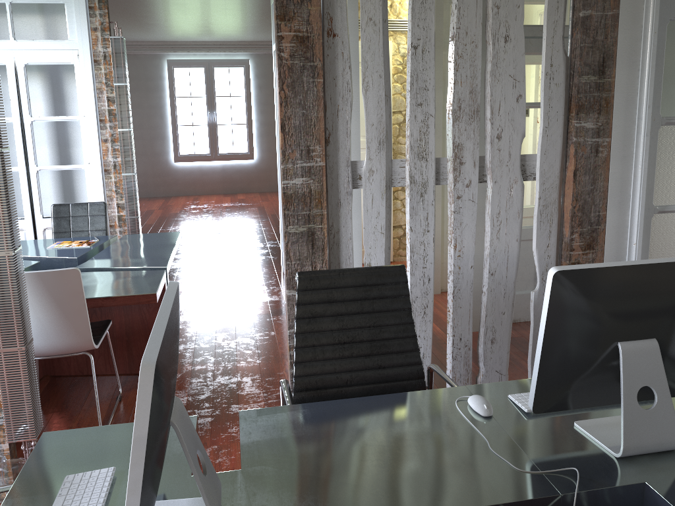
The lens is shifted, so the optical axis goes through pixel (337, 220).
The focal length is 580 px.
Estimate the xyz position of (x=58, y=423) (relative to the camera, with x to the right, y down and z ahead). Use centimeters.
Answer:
(-148, 108, 310)

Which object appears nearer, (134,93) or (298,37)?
(298,37)

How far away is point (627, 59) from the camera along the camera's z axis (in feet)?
8.29

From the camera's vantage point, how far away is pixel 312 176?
2.36 meters

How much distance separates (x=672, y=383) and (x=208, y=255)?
224 inches

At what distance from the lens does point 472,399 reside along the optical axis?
5.63 ft

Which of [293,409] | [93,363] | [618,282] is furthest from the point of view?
[93,363]

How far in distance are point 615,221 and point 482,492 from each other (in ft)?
5.68

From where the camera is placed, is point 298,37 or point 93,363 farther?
point 93,363

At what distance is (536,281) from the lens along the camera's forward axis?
4409 millimetres

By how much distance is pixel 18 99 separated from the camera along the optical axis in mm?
5039

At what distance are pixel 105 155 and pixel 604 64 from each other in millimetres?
4236

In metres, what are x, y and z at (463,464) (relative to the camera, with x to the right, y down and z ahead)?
(0.31, 0.60, 1.44)

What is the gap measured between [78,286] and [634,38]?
8.95 ft

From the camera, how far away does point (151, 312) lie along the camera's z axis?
11.8ft

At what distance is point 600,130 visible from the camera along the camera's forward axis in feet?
8.41

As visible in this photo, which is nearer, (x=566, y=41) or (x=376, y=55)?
(x=376, y=55)

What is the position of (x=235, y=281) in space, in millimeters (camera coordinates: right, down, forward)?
(-990, 596, 5673)

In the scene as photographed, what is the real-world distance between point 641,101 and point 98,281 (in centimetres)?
298

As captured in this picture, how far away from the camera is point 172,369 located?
3.67 feet

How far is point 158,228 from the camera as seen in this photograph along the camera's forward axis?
8.46 meters

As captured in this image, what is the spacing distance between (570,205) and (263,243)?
5.12m

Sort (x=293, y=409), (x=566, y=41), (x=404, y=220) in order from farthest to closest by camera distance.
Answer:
1. (x=404, y=220)
2. (x=566, y=41)
3. (x=293, y=409)
